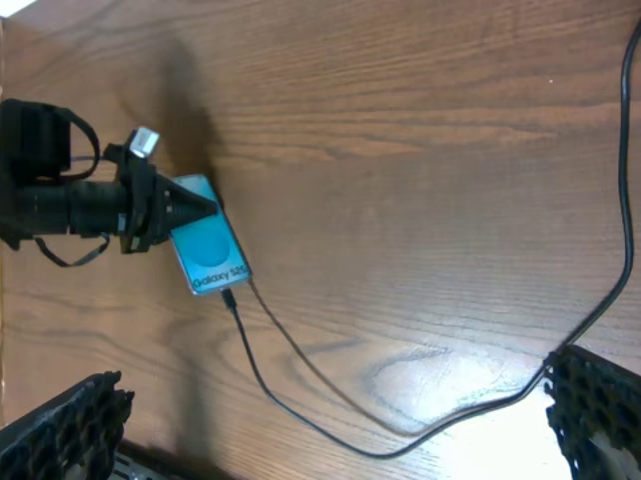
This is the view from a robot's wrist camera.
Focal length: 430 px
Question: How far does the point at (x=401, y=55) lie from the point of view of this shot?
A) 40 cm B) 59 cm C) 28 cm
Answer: A) 40 cm

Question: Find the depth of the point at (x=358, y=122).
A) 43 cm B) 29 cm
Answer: A) 43 cm

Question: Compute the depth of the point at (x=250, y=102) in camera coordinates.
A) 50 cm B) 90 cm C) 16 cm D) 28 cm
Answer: A) 50 cm

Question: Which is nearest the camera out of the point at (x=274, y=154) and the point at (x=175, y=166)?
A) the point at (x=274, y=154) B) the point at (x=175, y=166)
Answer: A) the point at (x=274, y=154)

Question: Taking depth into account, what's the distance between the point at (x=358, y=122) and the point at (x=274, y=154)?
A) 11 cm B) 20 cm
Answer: A) 11 cm

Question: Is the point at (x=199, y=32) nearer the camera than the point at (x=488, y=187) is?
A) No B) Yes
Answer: A) No

